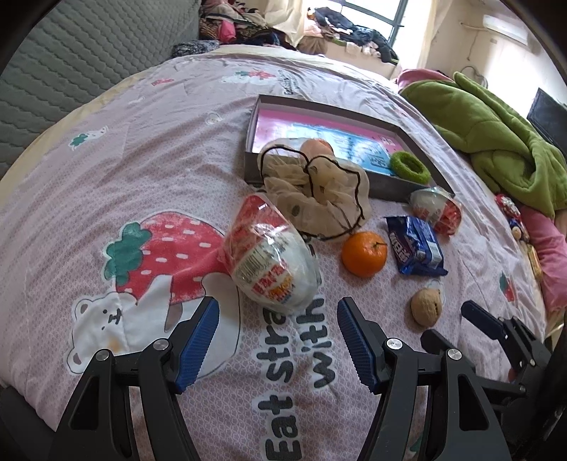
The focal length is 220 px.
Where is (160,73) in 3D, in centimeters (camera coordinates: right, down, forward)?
(-36.7, -52.0, 44.4)

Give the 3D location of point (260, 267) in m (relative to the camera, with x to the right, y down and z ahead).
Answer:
(-0.010, 0.013, 0.117)

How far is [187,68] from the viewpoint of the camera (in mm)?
484

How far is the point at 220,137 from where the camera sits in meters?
0.27

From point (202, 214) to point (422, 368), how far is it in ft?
0.62

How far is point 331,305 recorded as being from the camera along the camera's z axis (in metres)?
0.16

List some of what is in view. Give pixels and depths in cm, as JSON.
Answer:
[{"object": "wrapped egg-shaped toy", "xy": [273, 262], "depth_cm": 11.7}]

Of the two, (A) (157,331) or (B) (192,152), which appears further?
(B) (192,152)

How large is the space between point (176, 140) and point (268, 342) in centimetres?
26.6

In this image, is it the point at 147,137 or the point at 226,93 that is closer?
the point at 147,137

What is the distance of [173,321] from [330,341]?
11.0cm

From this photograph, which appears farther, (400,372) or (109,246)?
(109,246)

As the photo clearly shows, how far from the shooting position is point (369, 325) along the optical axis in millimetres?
88

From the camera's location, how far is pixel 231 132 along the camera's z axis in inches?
10.95

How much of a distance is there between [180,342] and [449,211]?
27.2 centimetres

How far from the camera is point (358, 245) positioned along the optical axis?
161 mm

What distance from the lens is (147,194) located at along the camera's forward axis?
0.620ft

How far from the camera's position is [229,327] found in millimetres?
136
